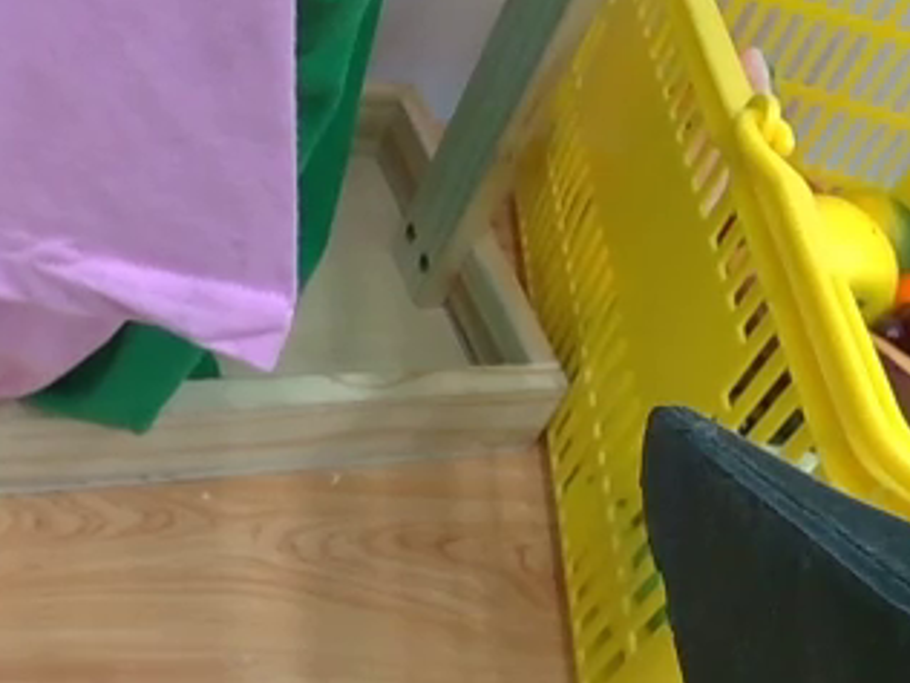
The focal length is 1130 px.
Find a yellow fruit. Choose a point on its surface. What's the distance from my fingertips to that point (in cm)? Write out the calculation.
Where the fingertips would meet: at (308, 418), depth ≈ 14.9 cm
Yellow fruit: at (876, 269), depth ≈ 59.7 cm
Ahead = object depth − fingertip depth = 59.7 − 14.9 = 44.8 cm
Right of the fingertips ≈ 30.1 cm
Down from the fingertips ≈ -2.3 cm
Total distance = √(ahead² + right² + down²) = √(44.8² + 30.1² + (-2.3)²) = 54.0 cm
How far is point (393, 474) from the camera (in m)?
0.541
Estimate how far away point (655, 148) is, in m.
0.477
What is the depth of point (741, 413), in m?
0.364
